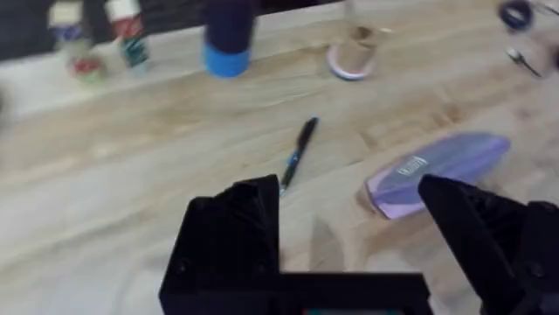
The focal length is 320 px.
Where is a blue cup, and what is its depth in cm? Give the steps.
Location: (229, 39)
Edge pixels: (204, 36), (250, 39)
Size in pixels = √((250 − 204)² + (39 − 36)²) = 46 px
Actual size ≈ 6.6 cm
Distance = focal length × actual size ÷ size in pixels = 320 × 6.6 ÷ 46 = 45.9 cm
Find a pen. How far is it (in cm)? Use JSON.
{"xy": [297, 155], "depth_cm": 49.1}
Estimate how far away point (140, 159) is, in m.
0.451
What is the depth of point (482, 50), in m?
0.657
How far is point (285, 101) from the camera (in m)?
0.528
